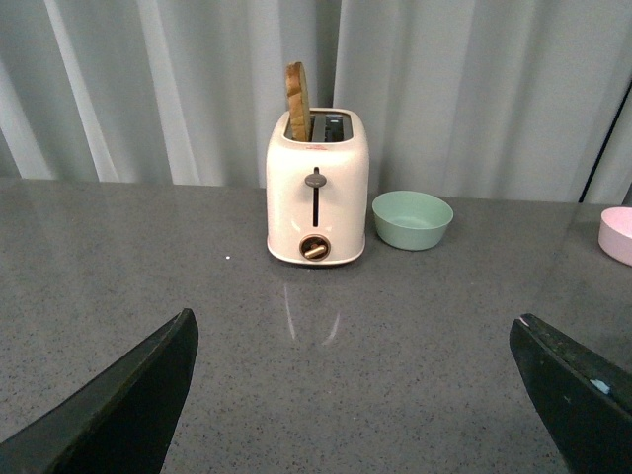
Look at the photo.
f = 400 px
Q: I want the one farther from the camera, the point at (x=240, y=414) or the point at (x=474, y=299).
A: point at (x=474, y=299)
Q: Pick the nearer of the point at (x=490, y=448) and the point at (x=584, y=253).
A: point at (x=490, y=448)
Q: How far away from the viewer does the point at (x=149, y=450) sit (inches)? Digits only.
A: 3.1
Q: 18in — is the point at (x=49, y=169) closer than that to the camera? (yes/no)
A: no
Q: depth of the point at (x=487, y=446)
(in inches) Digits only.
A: 12.7
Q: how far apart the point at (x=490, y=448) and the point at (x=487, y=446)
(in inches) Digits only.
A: 0.1
